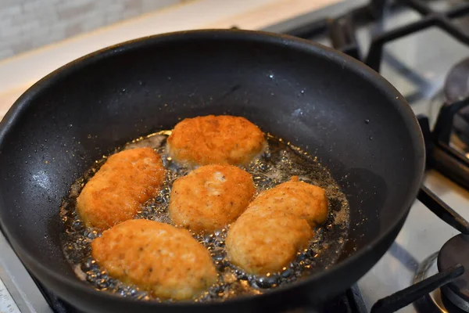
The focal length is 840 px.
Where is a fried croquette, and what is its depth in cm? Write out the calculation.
Location: (155, 258)
Opposite edges: (94, 239), (215, 277)
Size in pixels = √((215 - 94)² + (277 - 239)²) = 127 px
True size ≈ 8.0 cm
Depth = focal length × true size / size in pixels = 840 × 8.0 / 127 = 52.9 cm
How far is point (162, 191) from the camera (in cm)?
61.2
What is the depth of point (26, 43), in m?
0.769
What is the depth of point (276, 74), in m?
0.674
